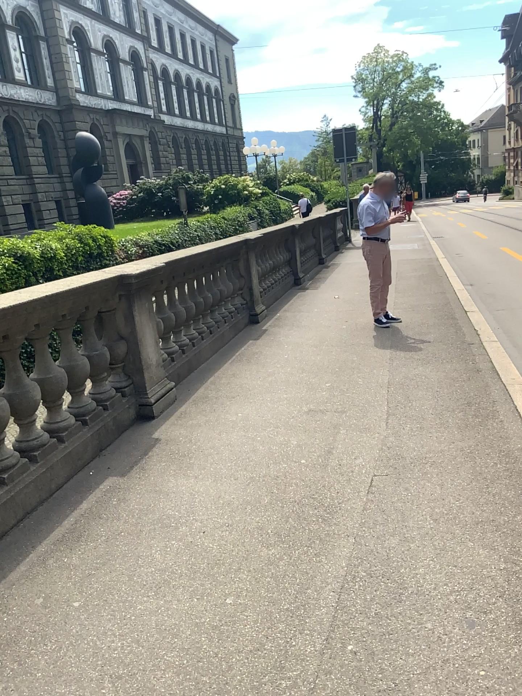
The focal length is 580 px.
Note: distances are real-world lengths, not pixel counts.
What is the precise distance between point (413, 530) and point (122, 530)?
1.33 metres

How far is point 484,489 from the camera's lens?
2.84 metres

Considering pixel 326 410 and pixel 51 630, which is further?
pixel 326 410

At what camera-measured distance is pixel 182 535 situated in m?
2.64

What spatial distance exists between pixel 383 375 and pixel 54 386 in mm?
2651

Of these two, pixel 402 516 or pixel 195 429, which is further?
pixel 195 429

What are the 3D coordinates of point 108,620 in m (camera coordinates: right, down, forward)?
(-0.56, 1.03, 2.13)

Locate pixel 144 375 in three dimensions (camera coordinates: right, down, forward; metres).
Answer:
(-0.82, 0.25, 4.12)

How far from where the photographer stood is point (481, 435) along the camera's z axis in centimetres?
345

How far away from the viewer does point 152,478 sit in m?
3.21

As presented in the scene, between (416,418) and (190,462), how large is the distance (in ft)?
4.96

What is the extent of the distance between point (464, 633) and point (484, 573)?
13.3 inches

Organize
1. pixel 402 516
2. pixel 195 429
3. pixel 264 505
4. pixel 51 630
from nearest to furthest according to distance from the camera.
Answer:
pixel 51 630 < pixel 402 516 < pixel 264 505 < pixel 195 429

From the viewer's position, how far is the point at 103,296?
144 inches

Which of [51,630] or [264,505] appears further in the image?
[264,505]

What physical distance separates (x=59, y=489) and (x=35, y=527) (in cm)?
39

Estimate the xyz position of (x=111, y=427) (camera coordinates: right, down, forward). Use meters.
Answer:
(-0.97, 0.56, 3.78)

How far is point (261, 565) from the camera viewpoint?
2.39m

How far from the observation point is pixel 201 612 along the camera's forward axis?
2.14 m

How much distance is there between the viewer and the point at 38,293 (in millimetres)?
3004

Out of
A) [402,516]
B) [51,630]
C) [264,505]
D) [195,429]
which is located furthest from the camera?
[195,429]

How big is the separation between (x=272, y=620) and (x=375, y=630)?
1.20ft

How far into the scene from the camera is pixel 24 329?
289cm
